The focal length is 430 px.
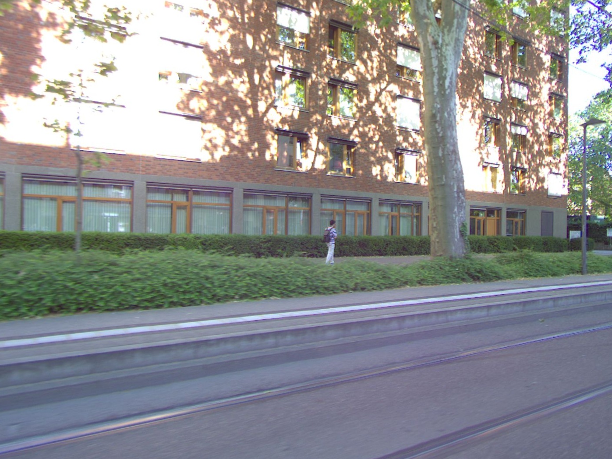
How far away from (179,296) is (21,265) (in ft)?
7.61

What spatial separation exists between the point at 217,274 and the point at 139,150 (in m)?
12.2

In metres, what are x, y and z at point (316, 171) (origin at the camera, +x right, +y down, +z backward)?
(0.54, -2.88, -22.60)

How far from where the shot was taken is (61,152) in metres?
15.9

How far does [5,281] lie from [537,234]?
32525 mm

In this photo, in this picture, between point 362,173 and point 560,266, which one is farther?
point 362,173

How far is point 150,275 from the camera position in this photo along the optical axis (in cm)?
678

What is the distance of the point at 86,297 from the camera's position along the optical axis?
611 cm

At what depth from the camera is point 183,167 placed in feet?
61.1

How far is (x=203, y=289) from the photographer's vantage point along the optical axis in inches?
277

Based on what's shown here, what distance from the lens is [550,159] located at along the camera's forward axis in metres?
35.6

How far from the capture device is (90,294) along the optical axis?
244 inches

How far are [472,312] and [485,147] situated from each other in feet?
87.0

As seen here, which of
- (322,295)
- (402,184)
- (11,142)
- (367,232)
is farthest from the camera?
(402,184)

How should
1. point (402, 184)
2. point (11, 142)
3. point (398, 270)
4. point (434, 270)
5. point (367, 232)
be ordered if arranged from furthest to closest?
point (402, 184) → point (367, 232) → point (11, 142) → point (434, 270) → point (398, 270)

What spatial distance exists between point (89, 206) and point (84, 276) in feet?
39.1

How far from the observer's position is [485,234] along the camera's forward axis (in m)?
28.6

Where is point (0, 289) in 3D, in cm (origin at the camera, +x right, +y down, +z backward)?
(-414, 79, -563)

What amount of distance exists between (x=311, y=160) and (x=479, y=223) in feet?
48.4

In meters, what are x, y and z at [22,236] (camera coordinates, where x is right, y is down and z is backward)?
(-9.30, 0.21, -13.64)

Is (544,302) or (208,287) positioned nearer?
(208,287)

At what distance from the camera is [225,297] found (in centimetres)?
735

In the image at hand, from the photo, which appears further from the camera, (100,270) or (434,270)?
(434,270)
